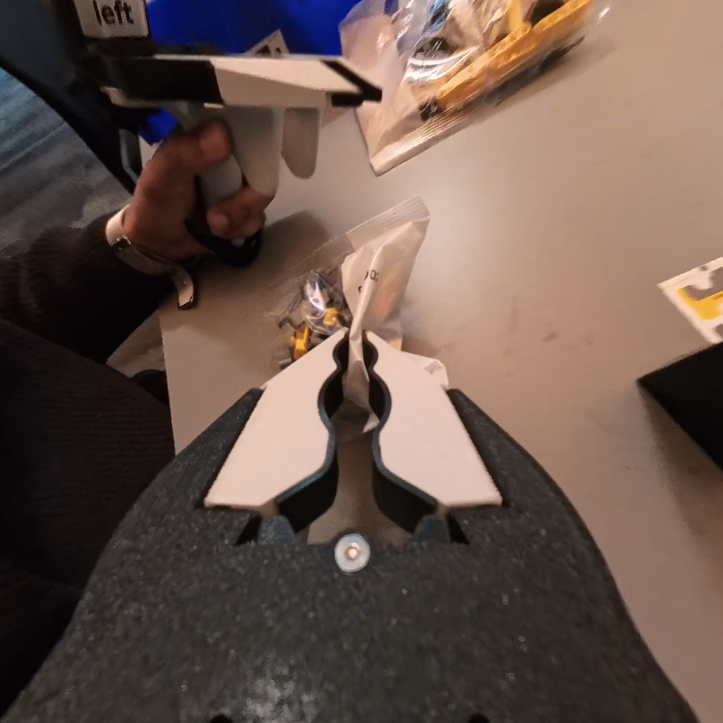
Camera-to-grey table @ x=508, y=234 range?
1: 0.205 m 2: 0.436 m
1
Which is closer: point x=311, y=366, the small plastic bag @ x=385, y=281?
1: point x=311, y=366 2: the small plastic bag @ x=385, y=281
1
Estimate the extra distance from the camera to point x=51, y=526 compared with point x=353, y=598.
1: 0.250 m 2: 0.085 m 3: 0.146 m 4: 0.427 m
3
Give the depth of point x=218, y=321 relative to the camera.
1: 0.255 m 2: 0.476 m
1
